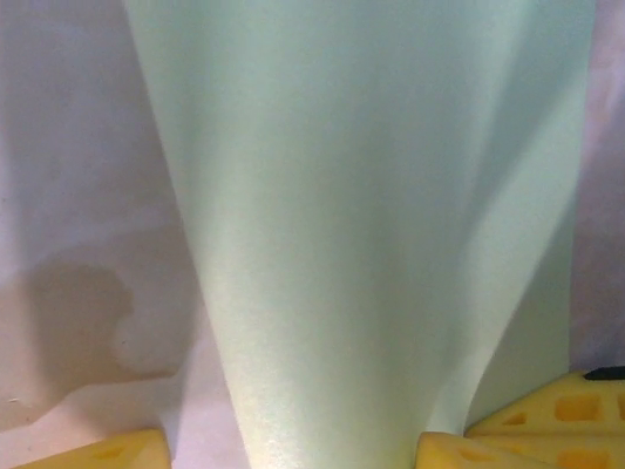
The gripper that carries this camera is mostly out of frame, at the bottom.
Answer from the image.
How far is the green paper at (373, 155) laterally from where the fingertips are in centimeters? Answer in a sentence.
I need to move sideways to line up with the green paper, and the move is 1.5 centimeters to the right.
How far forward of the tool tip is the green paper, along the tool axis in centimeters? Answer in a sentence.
Ignoring sideways offset, the green paper is ahead of the fingertips along the tool axis by 1.8 centimeters.
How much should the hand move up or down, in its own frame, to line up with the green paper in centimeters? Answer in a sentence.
In the end effector frame, the vertical misalignment between the approach axis and the green paper is 5.6 centimeters up.
